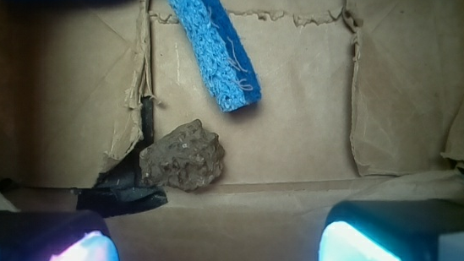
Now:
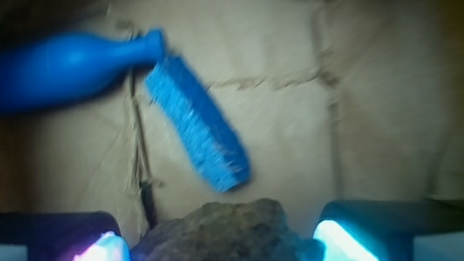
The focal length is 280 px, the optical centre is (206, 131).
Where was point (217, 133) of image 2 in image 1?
[232, 50]
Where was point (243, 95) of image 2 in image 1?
[262, 27]
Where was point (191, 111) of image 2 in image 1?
[209, 22]
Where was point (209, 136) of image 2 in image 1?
[223, 51]
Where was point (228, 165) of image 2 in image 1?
[240, 83]
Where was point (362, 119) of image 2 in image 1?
[379, 67]
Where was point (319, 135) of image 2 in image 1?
[334, 78]
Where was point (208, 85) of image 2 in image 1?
[227, 11]
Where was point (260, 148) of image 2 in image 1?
[272, 82]
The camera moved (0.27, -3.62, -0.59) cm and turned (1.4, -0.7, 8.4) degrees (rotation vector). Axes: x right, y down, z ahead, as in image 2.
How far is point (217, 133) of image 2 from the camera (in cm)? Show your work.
Same point in image 1: (232, 50)
Lens distortion: small
With the camera's turn undone = (232, 50) rotated by (-1.4, 0.7, -8.4) degrees = (224, 54)
Shift in y = 54 − 133 = -79 px
Pixels from centre = 54 − 131 = -77 px
Depth = (focal length × move down − pixels from centre × move ahead) / shift = (280 × (-3.62) − (-77) × (-0.59)) / (-79) = (-1013.6 − 45.43) / (-79) = -1059.03 / (-79) = 13.4 cm
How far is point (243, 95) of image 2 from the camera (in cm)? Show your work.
Same point in image 1: (262, 27)
Lens distortion: small
With the camera's turn undone = (262, 27) rotated by (-1.4, 0.7, -8.4) degrees = (250, 27)
Shift in y = 27 − 95 = -68 px
Pixels from centre = 27 − 131 = -104 px
Depth = (focal length × move down − pixels from centre × move ahead) / shift = (280 × (-3.62) − (-104) × (-0.59)) / (-68) = (-1013.6 − 61.36) / (-68) = -1074.96 / (-68) = 15.8 cm
